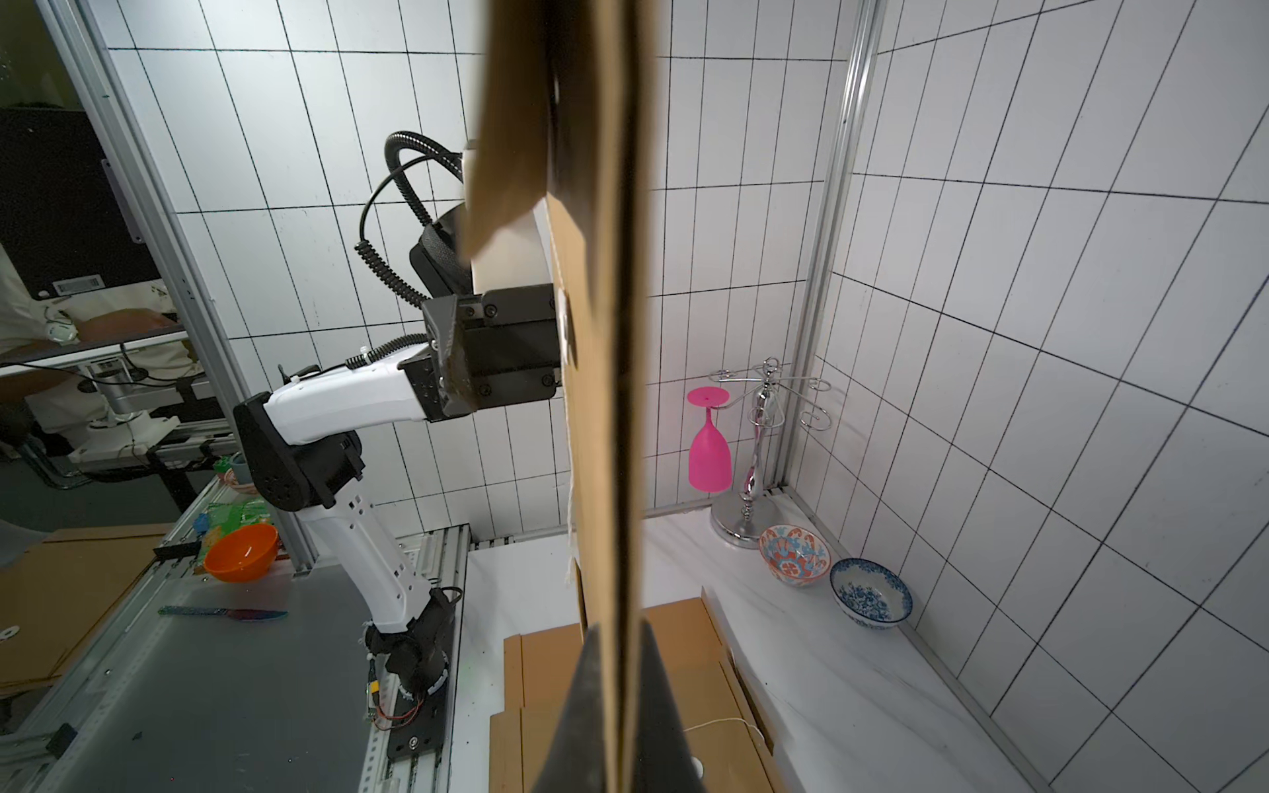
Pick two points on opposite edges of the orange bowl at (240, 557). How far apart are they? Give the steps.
Physical size: about 10.1 cm
Edges: (231, 533), (257, 578)
Apparent size = sqrt((257 - 231)^2 + (578 - 533)^2) = 52 px
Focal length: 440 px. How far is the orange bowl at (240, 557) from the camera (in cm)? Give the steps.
Distance = focal length * physical size / apparent size = 440 * 10.1 / 52 = 85.5 cm
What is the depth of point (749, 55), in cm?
67.5
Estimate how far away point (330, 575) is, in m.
0.830
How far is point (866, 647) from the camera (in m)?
0.698
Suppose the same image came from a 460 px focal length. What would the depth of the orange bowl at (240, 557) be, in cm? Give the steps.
Distance = focal length * physical size / apparent size = 460 * 10.1 / 52 = 89.3 cm
